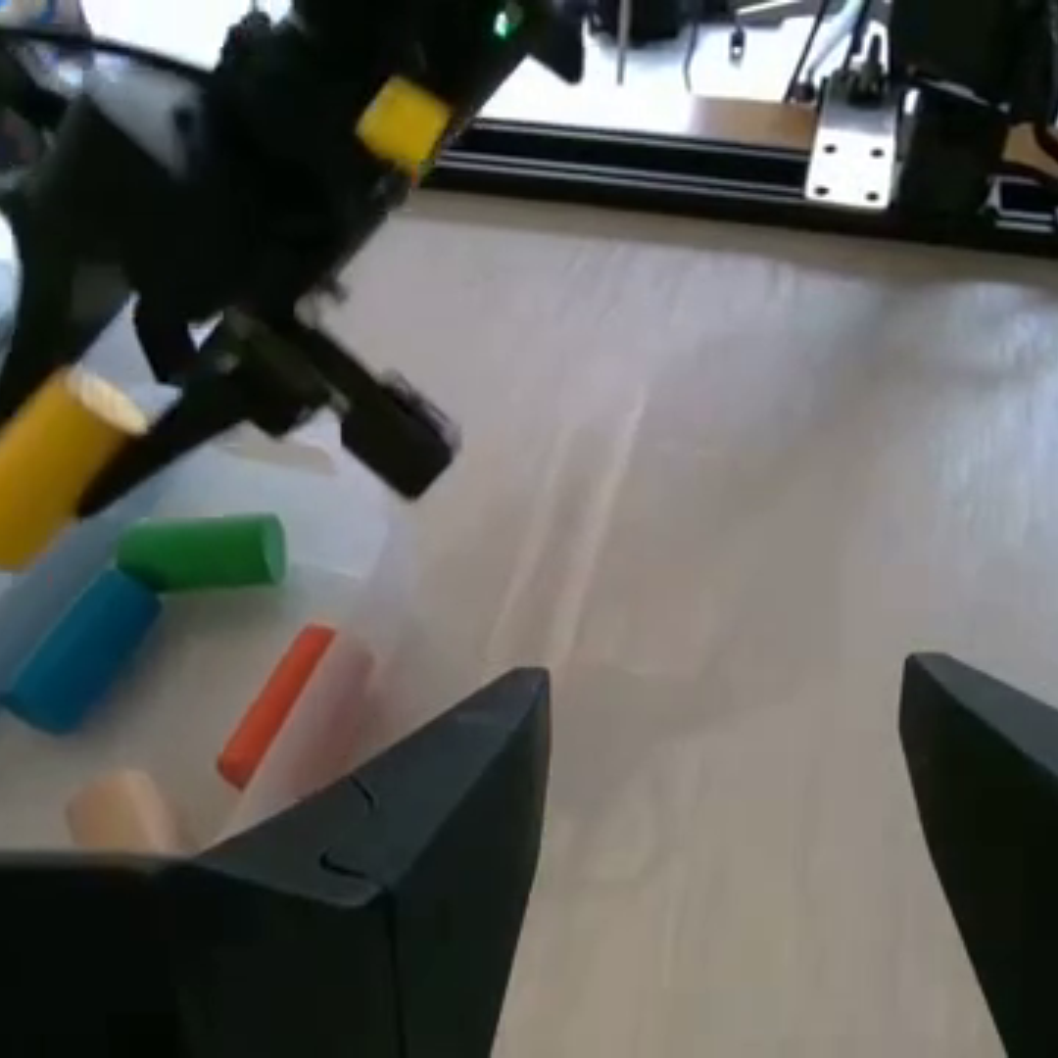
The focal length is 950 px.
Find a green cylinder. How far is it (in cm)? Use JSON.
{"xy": [177, 553], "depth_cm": 38.0}
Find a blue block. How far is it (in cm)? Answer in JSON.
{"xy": [80, 659], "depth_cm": 35.5}
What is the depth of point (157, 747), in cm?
36.0
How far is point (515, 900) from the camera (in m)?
0.087
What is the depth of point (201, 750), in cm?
35.9
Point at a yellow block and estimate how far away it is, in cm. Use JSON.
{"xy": [7, 512], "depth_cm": 28.0}
